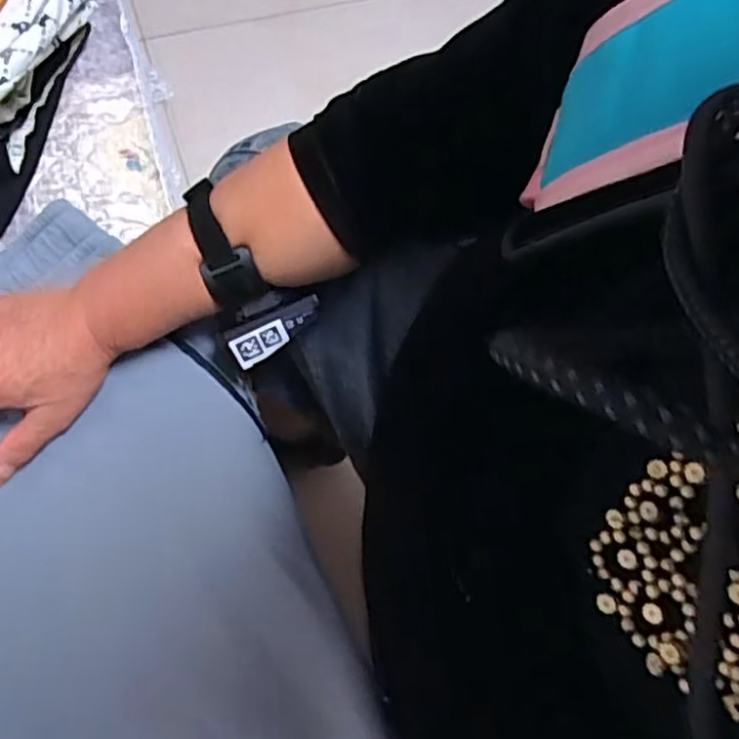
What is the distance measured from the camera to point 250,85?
4.206 ft

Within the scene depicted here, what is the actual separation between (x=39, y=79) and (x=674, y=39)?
1.581 ft

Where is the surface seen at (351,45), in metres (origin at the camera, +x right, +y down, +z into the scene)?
(-0.047, -0.651, 1.350)

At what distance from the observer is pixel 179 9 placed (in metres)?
1.097

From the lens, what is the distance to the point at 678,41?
0.727ft

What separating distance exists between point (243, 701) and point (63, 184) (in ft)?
1.297

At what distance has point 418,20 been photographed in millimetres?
1357

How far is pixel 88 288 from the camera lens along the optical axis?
43.0 centimetres

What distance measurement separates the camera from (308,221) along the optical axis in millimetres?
409

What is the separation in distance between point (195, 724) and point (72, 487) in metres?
0.159

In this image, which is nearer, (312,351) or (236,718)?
(236,718)

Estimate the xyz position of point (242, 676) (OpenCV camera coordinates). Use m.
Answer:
(-0.080, 0.180, 0.419)

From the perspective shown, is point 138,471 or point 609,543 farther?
point 138,471

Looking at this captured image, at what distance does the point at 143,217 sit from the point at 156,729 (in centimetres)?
35.7

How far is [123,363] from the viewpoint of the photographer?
1.494 feet

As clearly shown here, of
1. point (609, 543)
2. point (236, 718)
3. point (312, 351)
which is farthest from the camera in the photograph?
point (312, 351)

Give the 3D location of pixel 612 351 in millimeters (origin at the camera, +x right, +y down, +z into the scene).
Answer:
(97, -9, 309)

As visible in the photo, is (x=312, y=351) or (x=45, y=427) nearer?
(x=45, y=427)

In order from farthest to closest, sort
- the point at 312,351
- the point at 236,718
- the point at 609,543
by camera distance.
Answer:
1. the point at 312,351
2. the point at 236,718
3. the point at 609,543

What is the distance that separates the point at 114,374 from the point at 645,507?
35.3 centimetres

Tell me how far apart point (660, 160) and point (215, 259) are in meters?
0.265

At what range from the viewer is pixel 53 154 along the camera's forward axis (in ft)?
1.728

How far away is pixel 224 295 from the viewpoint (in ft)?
1.408
